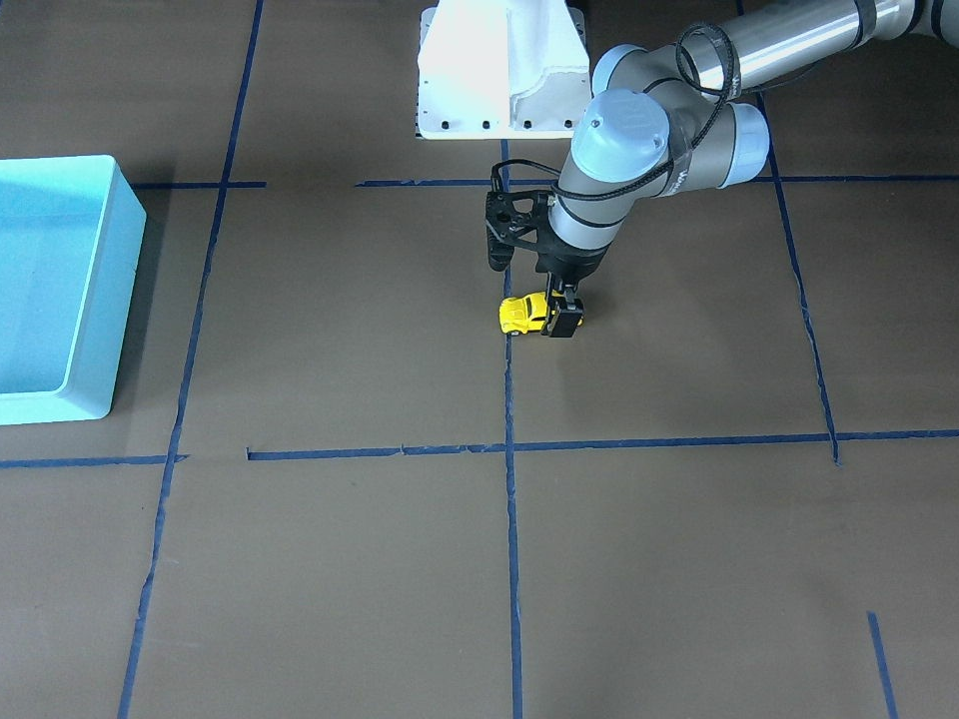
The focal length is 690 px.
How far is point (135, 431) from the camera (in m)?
0.819
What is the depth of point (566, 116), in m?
1.029
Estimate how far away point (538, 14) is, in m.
0.950
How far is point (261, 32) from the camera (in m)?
1.090
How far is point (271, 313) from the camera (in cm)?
89.1
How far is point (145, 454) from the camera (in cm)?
81.2
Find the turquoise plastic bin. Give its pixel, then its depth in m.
(28, 271), 0.896 m
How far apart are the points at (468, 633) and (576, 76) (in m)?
0.813
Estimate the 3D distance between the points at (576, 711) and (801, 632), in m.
0.260
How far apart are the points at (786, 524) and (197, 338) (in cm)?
76.3
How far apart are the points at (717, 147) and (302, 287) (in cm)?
57.1
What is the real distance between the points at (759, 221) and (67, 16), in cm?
112.2
